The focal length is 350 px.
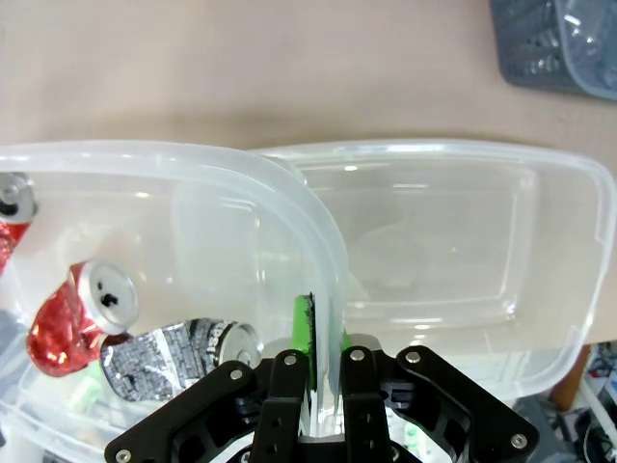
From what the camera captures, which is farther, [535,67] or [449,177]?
[449,177]

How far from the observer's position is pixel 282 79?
0.918ft

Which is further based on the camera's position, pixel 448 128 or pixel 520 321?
pixel 520 321

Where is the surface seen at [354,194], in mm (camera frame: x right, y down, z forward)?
(40, -39, 309)

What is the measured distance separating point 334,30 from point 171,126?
0.173m

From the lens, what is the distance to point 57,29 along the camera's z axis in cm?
27.3

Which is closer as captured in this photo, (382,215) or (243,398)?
(243,398)

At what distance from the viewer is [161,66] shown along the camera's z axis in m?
0.284

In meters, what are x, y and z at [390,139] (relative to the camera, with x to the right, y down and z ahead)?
(0.070, -0.085, 0.289)

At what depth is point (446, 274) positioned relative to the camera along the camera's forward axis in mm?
325

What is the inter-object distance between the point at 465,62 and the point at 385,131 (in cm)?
9.8

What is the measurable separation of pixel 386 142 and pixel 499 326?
0.773ft

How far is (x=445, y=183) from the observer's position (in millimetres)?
296

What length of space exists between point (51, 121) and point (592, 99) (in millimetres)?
583

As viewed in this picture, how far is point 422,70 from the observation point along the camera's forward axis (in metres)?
0.265

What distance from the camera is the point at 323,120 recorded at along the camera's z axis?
11.37 inches

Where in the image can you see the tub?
(193,151)

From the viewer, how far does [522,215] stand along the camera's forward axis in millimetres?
297
